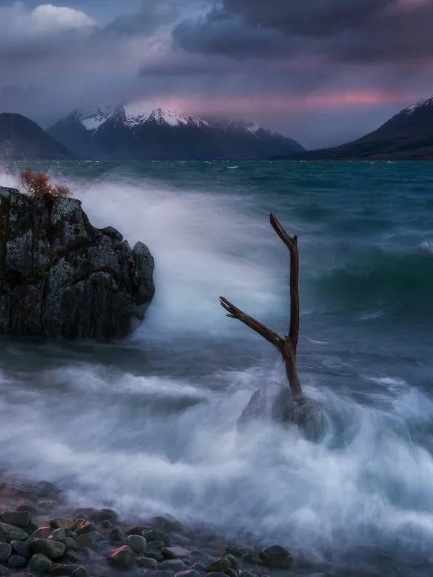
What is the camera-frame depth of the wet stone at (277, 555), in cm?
621.9
